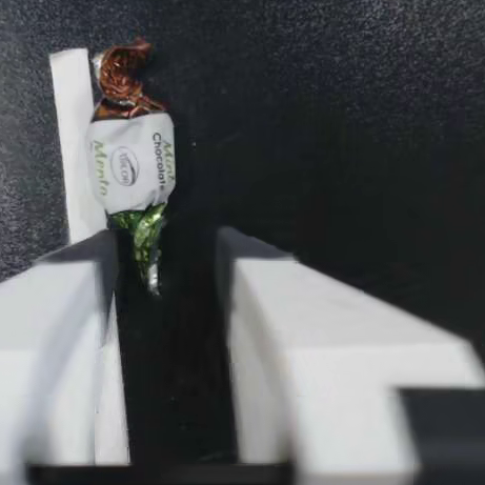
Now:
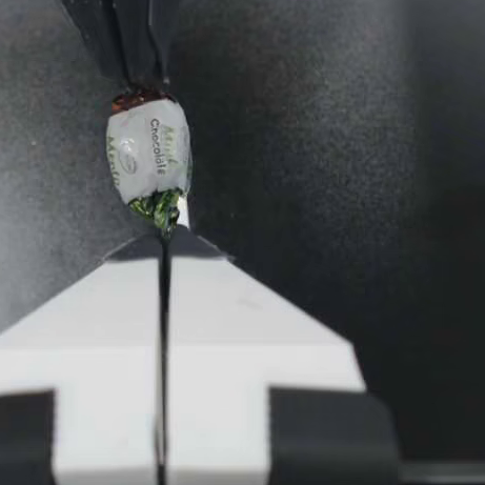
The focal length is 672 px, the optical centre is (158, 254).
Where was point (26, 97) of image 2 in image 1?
out of view
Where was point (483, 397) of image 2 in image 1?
out of view
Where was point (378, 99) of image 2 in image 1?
out of view
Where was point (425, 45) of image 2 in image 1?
out of view
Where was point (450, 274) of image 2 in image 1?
out of view
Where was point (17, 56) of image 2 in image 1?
out of view
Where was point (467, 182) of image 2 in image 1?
out of view
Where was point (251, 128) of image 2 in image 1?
out of view
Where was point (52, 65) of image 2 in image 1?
out of view
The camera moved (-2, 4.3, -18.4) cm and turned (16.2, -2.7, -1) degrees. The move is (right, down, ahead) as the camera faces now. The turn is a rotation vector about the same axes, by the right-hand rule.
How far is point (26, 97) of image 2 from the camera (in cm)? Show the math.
In image 1: out of view, so can't triangulate
Depth by eye ≈ 36.6 cm
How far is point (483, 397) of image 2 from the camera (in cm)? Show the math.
In image 1: out of view, so can't triangulate
Depth by eye ≈ 31.9 cm
